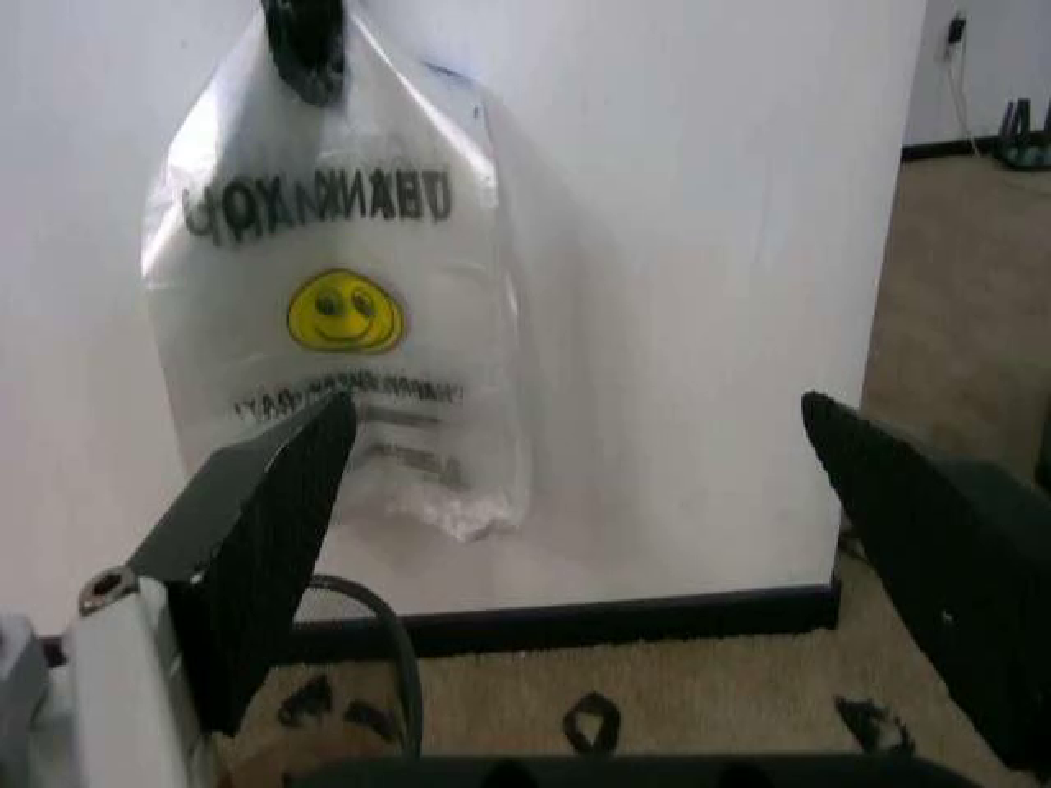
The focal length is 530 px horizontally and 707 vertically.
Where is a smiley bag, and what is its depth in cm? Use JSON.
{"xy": [322, 245], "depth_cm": 49.3}
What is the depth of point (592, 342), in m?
0.544
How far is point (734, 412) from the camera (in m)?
0.569
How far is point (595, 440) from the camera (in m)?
0.582
